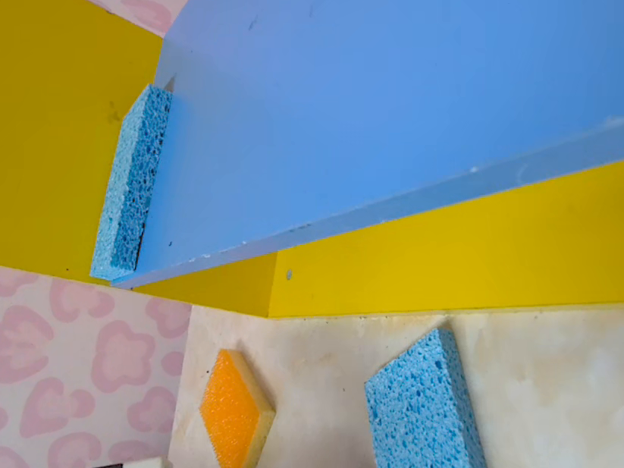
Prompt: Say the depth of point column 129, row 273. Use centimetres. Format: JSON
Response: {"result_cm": 37.2}

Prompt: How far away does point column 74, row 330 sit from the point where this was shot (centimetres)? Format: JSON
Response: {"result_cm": 73.3}

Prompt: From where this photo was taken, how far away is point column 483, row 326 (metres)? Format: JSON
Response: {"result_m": 0.273}

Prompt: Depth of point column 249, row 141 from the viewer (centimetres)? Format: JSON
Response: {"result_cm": 23.0}

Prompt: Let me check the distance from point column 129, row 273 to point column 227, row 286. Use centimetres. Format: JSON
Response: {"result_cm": 11.2}

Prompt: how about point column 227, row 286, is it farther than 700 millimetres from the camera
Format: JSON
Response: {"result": false}

